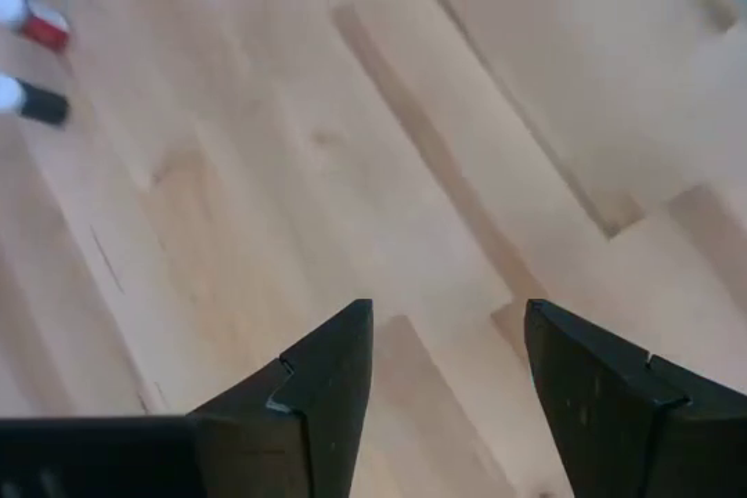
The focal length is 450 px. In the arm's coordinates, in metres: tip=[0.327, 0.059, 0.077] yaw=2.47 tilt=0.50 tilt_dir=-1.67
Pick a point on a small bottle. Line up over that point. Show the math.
Small bottle: at (7, 94)
Where the gripper would land: (498, 304)
Offset right in the picture ≈ -0.226 m
Offset up in the picture ≈ 0.096 m
Picture right, in the arm's axes = (cos(yaw), sin(yaw)) = (cos(2.47), sin(2.47)) = (-0.783, 0.622)
Picture up, in the arm's axes = (-sin(yaw), cos(yaw)) = (-0.622, -0.783)
Move = offset right · picture right + offset up · picture up = -0.226 · (-0.783, 0.622) + 0.096 · (-0.622, -0.783) = (0.117, -0.216) m
Goal = tip + move = (0.327, 0.059) + (0.117, -0.216) = (0.444, -0.157) m
Length of the move = √(0.117² + (-0.216)²) = 0.246 m
Lined up already (within 0.02 m)? 0.246 ≥ 0.02, so no
